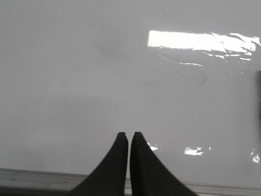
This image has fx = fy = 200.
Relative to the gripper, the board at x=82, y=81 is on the left.
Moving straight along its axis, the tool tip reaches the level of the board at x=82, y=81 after 142 millimeters.
